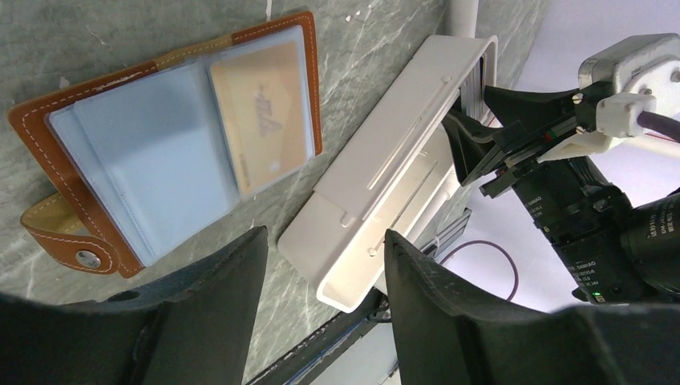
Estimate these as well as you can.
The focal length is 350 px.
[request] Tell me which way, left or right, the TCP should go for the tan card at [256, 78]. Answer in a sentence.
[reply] Measured against the claw, the tan card at [256, 78] lies left.
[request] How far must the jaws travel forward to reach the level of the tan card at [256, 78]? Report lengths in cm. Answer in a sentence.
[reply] The forward distance from the fingertips along the gripper's pointing direction to the tan card at [256, 78] is 8.8 cm.
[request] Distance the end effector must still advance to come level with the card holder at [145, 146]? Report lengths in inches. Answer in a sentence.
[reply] In the pointing direction, the distance still to close between the jaws and the card holder at [145, 146] is 1.4 in.
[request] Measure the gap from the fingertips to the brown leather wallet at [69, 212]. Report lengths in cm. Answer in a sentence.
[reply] The straight-line distance between the gripper tips and the brown leather wallet at [69, 212] is 11.6 cm.
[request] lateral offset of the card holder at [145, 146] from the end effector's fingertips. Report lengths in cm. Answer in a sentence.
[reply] With respect to the gripper tips, the lateral displacement of the card holder at [145, 146] is 8.4 cm to the left.
